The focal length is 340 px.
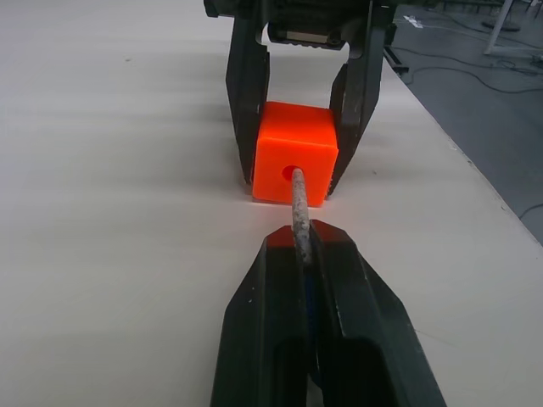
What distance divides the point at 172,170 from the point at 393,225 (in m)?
0.09

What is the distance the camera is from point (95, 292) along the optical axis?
0.10 m

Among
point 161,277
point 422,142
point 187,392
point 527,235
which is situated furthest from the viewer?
point 422,142

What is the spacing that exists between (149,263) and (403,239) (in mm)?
86

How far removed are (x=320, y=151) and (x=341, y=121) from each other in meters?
0.01

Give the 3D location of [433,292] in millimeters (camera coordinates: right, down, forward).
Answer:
(50, 28, 102)

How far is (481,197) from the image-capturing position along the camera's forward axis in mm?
140

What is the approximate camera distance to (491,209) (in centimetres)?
13.5

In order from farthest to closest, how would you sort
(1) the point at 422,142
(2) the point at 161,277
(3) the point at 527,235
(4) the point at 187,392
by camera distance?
(1) the point at 422,142 > (3) the point at 527,235 > (2) the point at 161,277 > (4) the point at 187,392

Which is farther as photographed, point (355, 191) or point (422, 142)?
point (422, 142)

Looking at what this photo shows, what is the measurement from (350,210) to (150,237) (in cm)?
7.3

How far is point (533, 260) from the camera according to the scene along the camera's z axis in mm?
114

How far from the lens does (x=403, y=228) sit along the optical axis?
0.12m

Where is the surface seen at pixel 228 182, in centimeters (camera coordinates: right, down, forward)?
(-1.8, -0.8, 13.8)

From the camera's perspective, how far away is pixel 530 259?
0.377 ft

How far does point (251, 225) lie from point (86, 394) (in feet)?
0.22

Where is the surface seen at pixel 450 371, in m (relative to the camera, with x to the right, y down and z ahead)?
(0.046, 0.044, 0.085)

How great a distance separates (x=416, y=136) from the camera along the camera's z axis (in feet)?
0.57

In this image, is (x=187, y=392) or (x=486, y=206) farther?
(x=486, y=206)

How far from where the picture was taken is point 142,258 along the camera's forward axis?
10.7 cm

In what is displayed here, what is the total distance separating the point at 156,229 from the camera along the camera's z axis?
0.12 m

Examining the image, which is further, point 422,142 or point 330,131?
point 422,142
